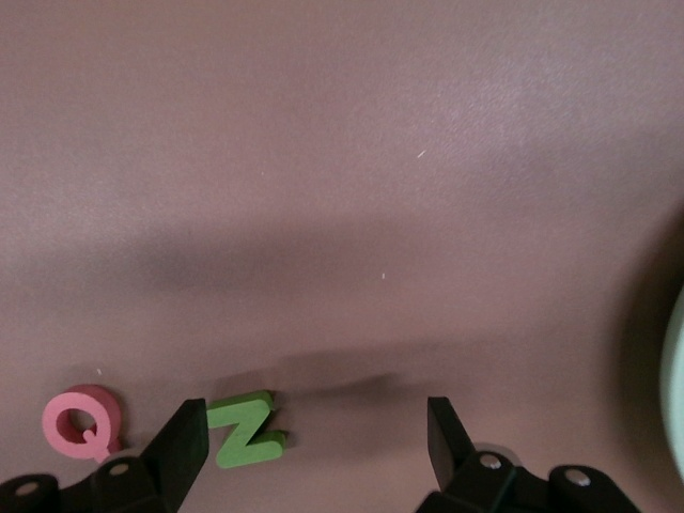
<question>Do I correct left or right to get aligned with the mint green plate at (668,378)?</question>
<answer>Right</answer>
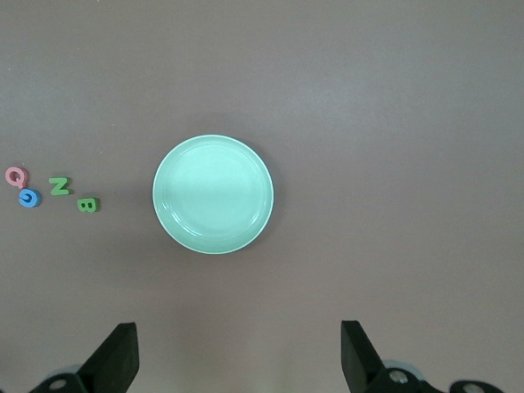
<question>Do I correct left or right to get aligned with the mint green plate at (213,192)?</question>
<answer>Left</answer>
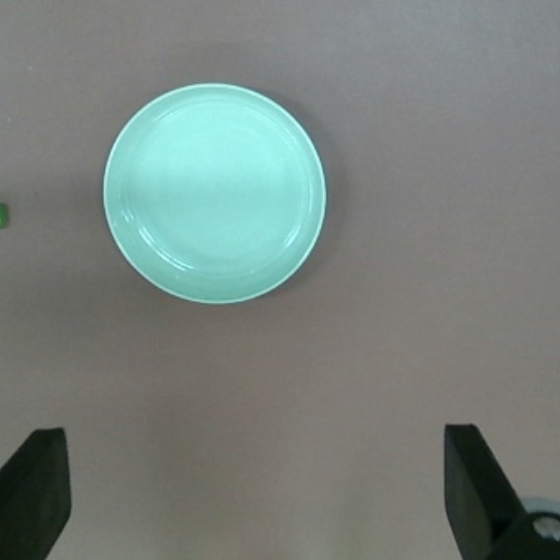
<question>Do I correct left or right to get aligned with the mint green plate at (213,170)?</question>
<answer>Left</answer>
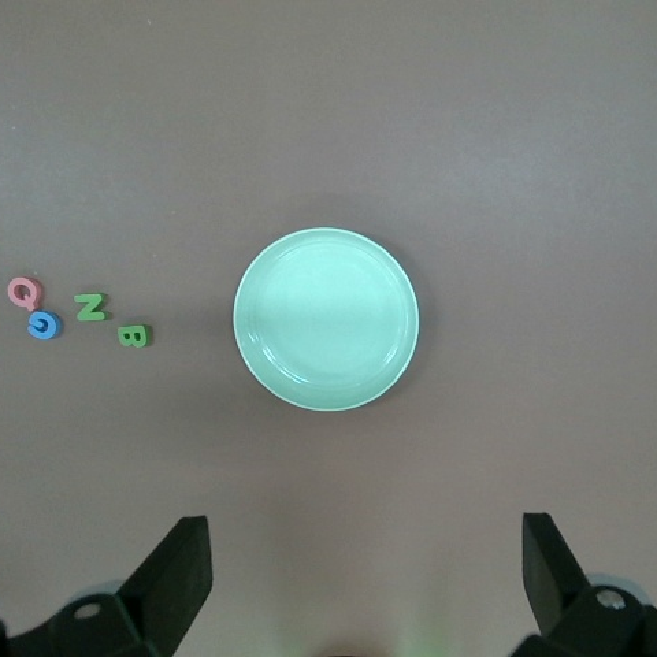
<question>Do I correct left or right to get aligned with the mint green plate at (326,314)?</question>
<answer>Left</answer>
